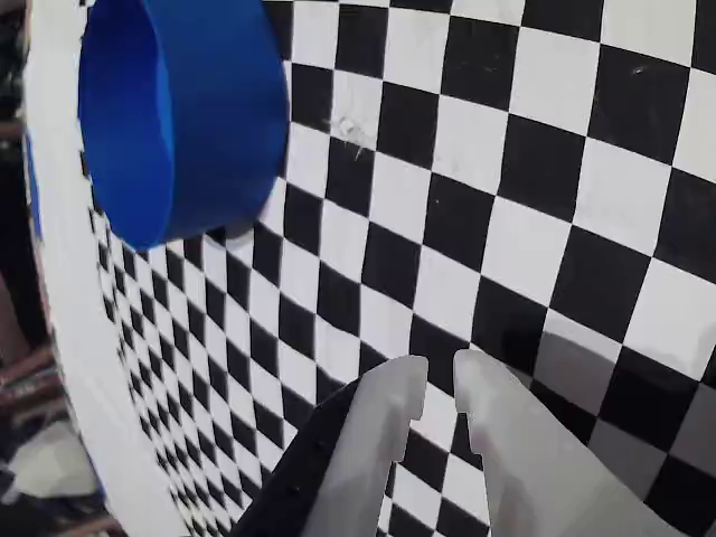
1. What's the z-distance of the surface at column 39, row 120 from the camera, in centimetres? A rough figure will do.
44 centimetres.
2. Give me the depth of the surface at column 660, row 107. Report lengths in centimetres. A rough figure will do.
11 centimetres.
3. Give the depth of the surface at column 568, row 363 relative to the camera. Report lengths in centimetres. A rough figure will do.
14 centimetres.
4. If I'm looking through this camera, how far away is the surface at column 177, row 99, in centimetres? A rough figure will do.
16 centimetres.
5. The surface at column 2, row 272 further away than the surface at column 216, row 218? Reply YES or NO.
YES.
